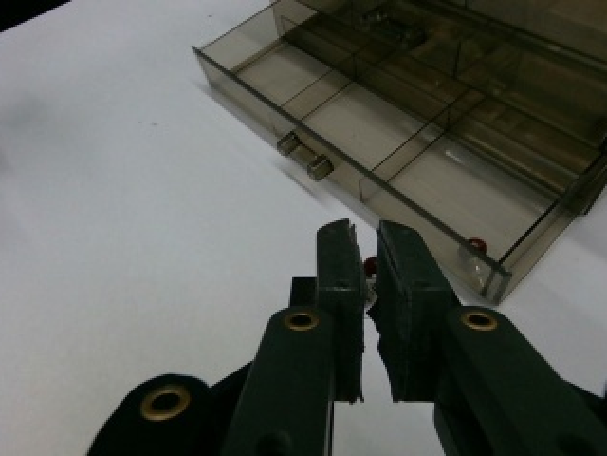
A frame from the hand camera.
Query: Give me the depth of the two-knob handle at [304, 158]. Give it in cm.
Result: 21.4 centimeters
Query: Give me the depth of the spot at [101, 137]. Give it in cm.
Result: 27.7 centimeters
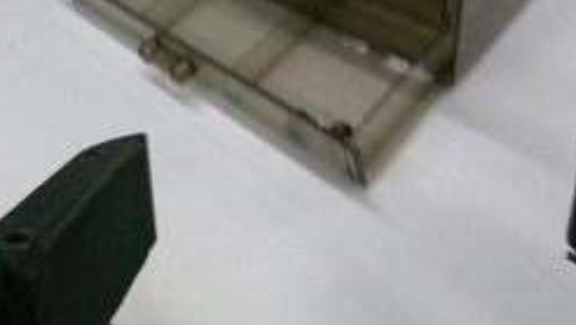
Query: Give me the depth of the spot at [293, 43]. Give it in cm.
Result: 25.9 centimeters
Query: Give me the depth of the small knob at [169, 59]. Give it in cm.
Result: 24.7 centimeters
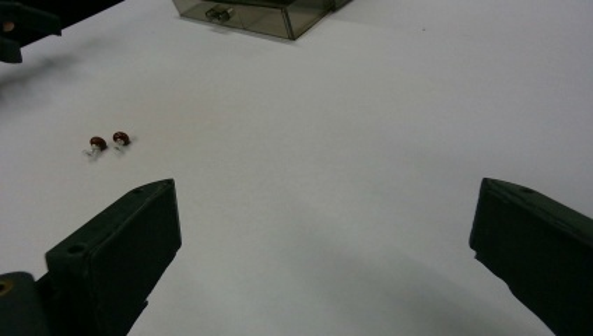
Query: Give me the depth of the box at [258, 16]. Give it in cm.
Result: 30.2 centimeters
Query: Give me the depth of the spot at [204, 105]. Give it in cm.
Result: 25.0 centimeters
